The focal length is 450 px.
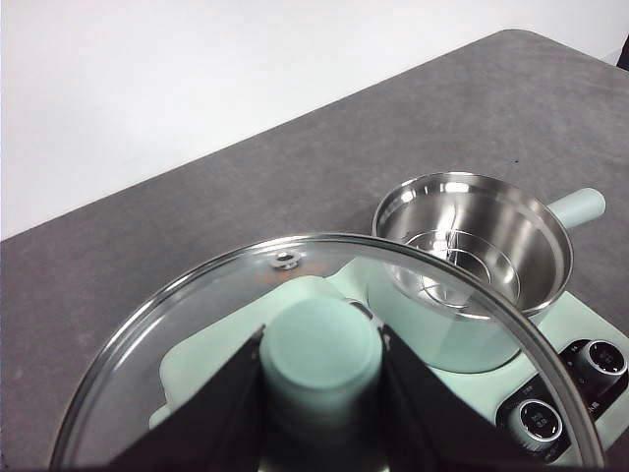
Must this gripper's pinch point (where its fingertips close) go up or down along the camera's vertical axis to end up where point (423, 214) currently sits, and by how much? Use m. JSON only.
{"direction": "up", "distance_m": 0.050}

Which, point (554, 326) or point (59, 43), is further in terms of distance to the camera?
point (59, 43)

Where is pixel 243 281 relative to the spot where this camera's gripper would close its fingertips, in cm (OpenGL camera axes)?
(-3.3, 1.1, -5.6)

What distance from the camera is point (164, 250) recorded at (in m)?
0.550

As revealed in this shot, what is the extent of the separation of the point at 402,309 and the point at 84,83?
44.4cm

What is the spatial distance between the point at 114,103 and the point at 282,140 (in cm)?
24.0

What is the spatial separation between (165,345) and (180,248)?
1.331 ft

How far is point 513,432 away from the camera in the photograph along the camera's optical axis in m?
0.339

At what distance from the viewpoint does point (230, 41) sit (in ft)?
1.937

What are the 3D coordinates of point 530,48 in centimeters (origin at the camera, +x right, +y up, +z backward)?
(40.3, 36.4, -87.0)

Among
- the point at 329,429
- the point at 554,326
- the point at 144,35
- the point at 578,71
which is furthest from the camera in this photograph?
the point at 578,71

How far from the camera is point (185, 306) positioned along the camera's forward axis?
16.8 cm

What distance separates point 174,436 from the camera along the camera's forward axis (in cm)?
7.4

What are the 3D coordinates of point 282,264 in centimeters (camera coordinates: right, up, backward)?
(-1.6, -1.1, -18.6)

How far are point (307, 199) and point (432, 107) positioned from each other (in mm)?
298

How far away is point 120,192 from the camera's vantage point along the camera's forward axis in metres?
0.625

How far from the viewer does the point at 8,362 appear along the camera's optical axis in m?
0.454

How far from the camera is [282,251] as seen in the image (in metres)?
0.185

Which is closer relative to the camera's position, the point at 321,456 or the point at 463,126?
the point at 321,456

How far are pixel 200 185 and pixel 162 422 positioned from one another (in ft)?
1.890

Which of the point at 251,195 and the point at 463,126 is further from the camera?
the point at 463,126

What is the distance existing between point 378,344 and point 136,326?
9.5cm

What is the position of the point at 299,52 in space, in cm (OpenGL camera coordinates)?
(-3.4, 27.3, -66.4)

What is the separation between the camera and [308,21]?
64.1 cm

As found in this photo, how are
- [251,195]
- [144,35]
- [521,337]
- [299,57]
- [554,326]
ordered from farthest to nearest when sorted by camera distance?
[299,57] → [251,195] → [144,35] → [554,326] → [521,337]

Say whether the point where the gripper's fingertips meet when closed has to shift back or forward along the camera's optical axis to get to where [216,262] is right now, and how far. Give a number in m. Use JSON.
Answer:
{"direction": "forward", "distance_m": 0.053}

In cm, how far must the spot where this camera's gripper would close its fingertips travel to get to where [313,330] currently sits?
1.8
